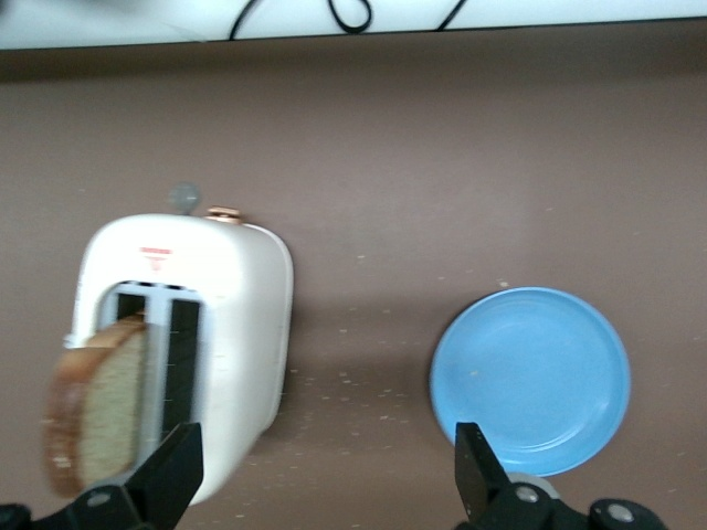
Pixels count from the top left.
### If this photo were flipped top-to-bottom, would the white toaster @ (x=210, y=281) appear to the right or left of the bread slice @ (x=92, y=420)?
right

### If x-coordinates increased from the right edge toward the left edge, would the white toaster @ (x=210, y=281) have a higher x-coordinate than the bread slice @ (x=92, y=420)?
no

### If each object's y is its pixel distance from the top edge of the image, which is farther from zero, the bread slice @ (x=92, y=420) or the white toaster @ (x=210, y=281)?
the bread slice

